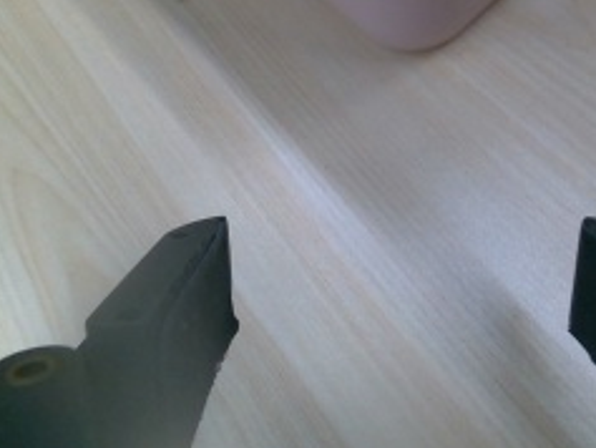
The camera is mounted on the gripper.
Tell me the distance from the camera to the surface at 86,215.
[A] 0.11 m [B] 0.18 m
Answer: [B]
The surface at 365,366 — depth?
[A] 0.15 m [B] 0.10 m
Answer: [A]
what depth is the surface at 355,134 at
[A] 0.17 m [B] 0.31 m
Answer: [A]
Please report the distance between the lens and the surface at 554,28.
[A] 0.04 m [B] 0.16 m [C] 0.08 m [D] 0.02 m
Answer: [B]
